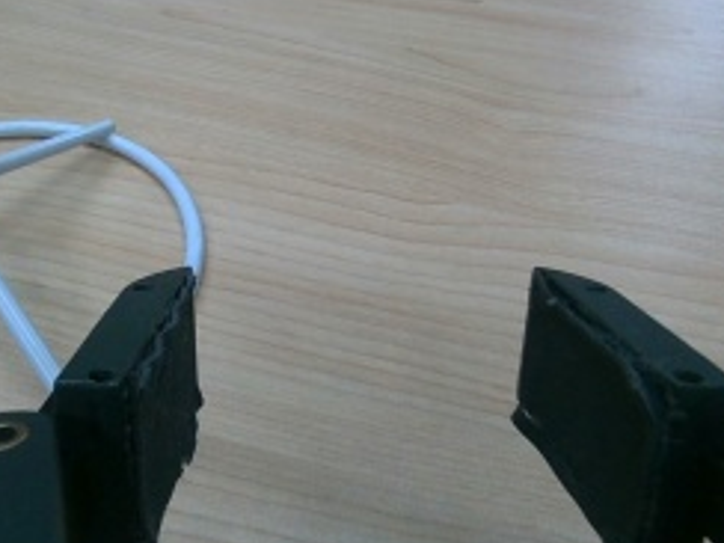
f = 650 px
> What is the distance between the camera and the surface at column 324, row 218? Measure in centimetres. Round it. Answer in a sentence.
The surface at column 324, row 218 appears at a camera distance of 20 cm.
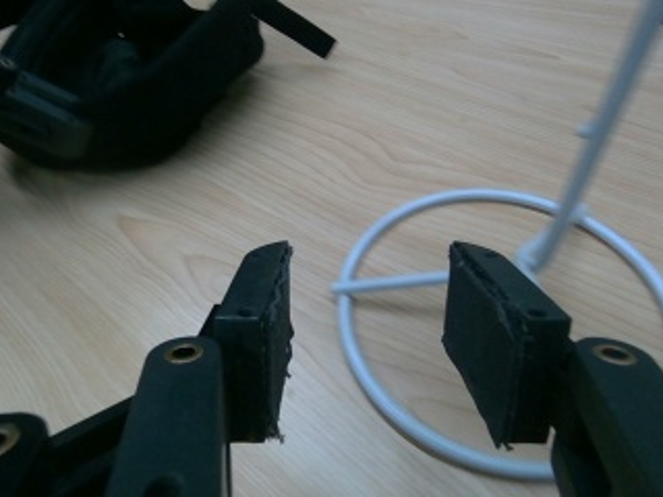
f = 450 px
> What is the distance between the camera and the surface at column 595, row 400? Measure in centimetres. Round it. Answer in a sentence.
The surface at column 595, row 400 appears at a camera distance of 6 cm.
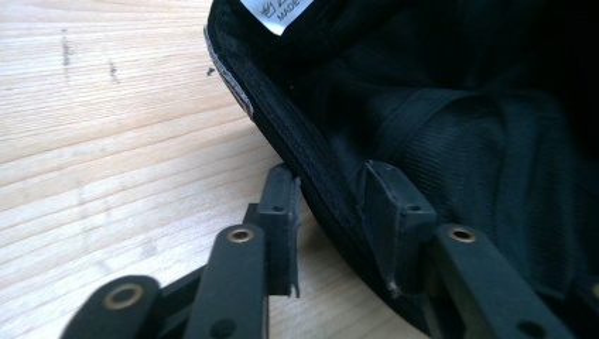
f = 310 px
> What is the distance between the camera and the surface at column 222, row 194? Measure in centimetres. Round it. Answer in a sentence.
The surface at column 222, row 194 appears at a camera distance of 14 cm.
